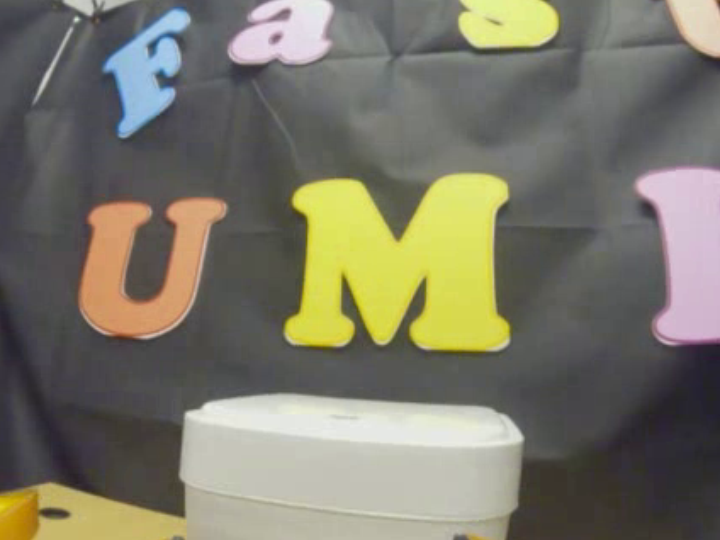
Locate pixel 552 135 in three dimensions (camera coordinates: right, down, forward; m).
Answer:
(0.314, -0.253, 0.820)

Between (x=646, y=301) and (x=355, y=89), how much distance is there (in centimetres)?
63.9

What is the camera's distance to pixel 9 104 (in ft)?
3.325

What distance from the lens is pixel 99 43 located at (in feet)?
3.771

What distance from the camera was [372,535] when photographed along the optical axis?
25.5 cm

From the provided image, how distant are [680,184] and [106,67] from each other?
48.64 inches

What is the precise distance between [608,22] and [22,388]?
4.532 ft

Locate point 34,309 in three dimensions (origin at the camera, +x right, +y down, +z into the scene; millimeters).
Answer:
(-642, 79, 930)

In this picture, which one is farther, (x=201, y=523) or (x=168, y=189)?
(x=168, y=189)

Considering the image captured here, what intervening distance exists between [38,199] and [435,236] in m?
0.830

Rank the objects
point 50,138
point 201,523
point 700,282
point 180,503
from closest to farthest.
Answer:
point 201,523
point 700,282
point 180,503
point 50,138

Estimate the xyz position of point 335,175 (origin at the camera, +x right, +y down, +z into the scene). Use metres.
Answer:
(-0.040, -0.180, 0.897)

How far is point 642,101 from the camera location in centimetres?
77.8

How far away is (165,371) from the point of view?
2.888 feet

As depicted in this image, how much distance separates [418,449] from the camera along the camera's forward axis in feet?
0.851

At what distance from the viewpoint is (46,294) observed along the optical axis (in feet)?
3.086

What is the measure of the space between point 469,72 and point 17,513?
3.105 feet

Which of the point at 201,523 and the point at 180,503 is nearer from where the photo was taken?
the point at 201,523

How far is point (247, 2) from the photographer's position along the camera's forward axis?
110.0 cm

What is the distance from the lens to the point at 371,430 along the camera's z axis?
10.64 inches

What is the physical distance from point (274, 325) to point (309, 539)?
2.028 ft

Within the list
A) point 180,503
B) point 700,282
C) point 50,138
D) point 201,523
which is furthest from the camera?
point 50,138
